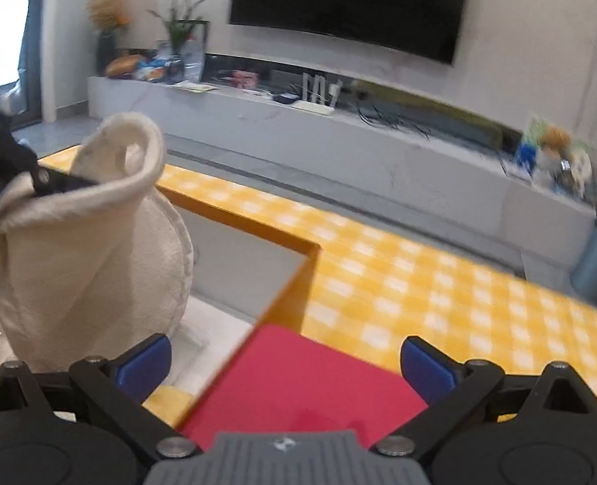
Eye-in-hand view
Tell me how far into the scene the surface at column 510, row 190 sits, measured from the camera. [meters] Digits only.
1.473
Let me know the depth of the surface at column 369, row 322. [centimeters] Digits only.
40.4
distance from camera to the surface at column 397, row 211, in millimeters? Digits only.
1644
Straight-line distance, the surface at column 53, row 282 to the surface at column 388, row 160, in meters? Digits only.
1.643
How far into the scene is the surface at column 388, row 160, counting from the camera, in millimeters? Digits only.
1660
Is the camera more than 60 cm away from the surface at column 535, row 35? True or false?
True
